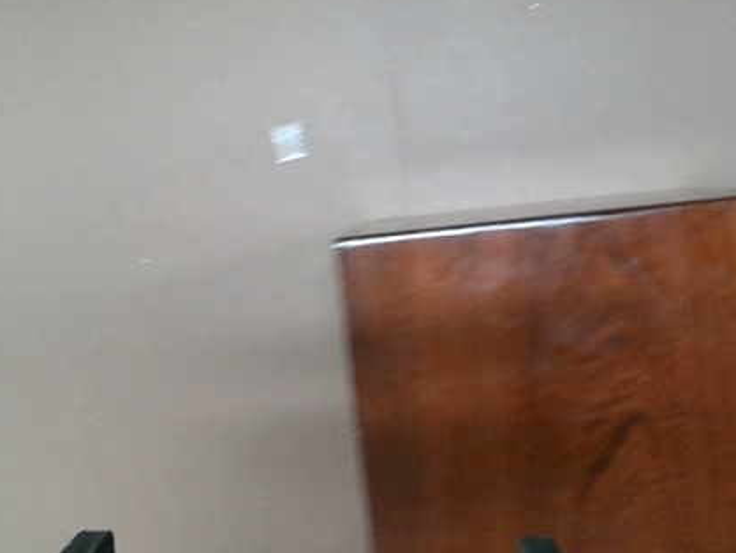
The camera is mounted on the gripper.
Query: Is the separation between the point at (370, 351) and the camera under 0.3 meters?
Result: no
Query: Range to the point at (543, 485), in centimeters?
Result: About 38.8 centimeters from the camera.
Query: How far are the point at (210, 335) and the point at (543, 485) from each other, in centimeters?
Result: ~33.9 centimeters
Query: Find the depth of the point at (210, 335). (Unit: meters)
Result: It's 0.615 meters away.
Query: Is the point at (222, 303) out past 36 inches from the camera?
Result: no
